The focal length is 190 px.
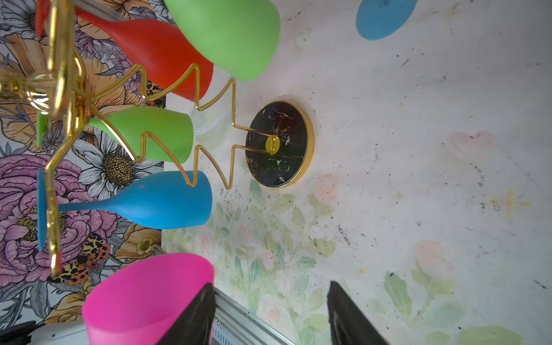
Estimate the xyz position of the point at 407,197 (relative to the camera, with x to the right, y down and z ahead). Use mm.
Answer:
(180, 18, 253)

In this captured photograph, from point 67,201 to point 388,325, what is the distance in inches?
33.58

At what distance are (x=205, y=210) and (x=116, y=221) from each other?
0.60 metres

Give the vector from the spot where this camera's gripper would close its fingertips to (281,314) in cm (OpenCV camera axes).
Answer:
(2.3, 19.4, 28.9)

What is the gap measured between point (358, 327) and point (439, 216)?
0.24 m

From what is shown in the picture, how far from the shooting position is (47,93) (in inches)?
5.77

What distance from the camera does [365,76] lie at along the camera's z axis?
0.28 m

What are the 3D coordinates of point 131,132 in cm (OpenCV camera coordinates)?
(-19.4, -6.5, 27.0)

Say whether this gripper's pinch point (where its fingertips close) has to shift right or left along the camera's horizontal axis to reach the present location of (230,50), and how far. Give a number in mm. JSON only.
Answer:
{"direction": "left", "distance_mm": 38}

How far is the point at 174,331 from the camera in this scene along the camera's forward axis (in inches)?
2.59

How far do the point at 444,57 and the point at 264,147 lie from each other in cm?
27.9

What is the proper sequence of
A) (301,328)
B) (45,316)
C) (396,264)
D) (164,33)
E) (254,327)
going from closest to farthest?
(164,33), (396,264), (301,328), (254,327), (45,316)

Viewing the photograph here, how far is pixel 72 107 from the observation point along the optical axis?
146mm

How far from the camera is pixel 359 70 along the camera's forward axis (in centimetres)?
29.1

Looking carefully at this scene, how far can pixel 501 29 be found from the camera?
203 mm

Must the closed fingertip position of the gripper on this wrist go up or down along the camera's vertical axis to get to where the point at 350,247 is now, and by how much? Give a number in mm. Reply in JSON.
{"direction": "down", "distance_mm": 44}

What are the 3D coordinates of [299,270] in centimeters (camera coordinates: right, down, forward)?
(5.3, 15.2, 35.8)

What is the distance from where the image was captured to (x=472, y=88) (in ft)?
0.71

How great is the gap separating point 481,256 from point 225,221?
17.72 inches

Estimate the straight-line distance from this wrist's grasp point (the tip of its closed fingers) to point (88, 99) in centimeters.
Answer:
19.7

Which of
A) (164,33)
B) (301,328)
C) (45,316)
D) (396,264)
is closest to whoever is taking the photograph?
(164,33)

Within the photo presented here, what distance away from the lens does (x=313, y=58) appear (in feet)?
1.11

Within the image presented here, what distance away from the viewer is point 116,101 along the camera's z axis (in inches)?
26.12

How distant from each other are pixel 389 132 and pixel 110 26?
361 mm

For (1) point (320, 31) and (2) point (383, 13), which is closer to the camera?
(2) point (383, 13)

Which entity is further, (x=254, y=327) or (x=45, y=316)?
(x=45, y=316)
